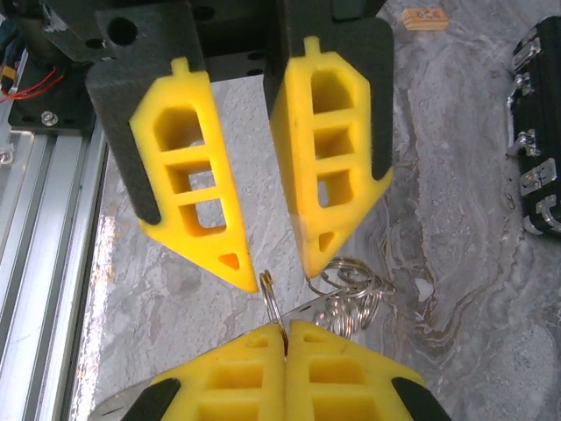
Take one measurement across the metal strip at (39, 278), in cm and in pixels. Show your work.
Physical size ≈ 2.9 cm
Edges: (23, 275), (60, 282)
Apparent size = √((60 − 23)² + (282 − 275)²) = 38 px
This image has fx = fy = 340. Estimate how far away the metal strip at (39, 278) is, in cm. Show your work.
Distance = focal length × physical size / apparent size = 340 × 2.9 / 38 = 25.9 cm
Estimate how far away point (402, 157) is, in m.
0.380
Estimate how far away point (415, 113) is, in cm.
41.2
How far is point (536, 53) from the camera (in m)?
0.422
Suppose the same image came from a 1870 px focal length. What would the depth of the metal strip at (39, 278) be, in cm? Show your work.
Distance = focal length × physical size / apparent size = 1870 × 2.9 / 38 = 142.7 cm
